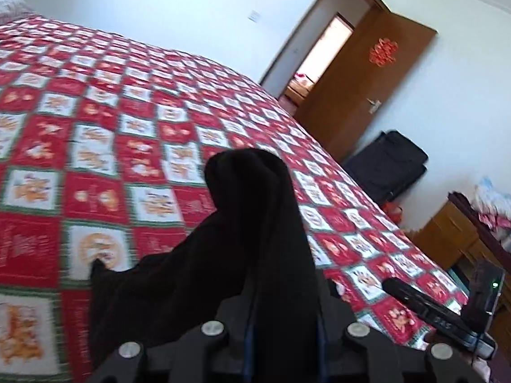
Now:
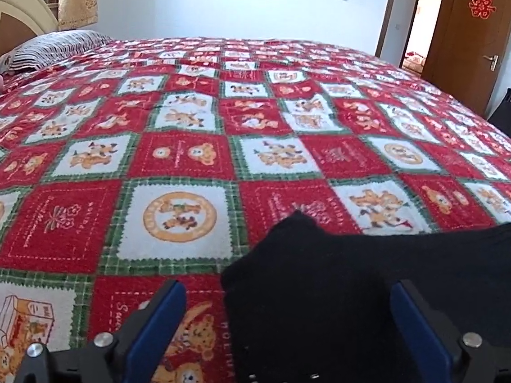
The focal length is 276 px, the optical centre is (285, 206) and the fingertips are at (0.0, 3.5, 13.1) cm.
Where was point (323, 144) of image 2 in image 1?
[187, 195]
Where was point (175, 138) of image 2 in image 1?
[88, 181]
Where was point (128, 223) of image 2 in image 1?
[70, 255]
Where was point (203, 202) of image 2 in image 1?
[112, 242]
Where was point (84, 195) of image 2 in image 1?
[36, 228]
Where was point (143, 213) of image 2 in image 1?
[79, 248]
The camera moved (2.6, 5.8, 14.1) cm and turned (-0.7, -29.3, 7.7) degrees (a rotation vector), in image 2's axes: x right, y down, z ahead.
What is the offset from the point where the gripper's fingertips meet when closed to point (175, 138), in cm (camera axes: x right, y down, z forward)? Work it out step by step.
In image 1: (88, 181)
Lens distortion: too large to triangulate
Depth ~ 27.0 cm
Right of the camera ~ -11.7 cm
Down from the camera ~ -7.2 cm
Offset = (right, down, depth) - fingertips = (-11.7, -7.2, 27.0) - (0.0, 3.5, 13.1) = (-11.7, -10.7, 13.9) cm
If I closed now, would that point be between the fingertips? no
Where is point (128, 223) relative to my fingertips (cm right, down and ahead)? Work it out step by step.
In image 1: (70, 255)
Lens distortion: too large to triangulate
Depth ~ 16.5 cm
Right of the camera ~ -10.7 cm
Down from the camera ~ 1.2 cm
Offset = (right, down, depth) - fingertips = (-10.7, 1.2, 16.5) - (0.0, 3.5, 13.1) = (-10.7, -2.3, 3.4) cm
If I closed now, would that point be between the fingertips? no
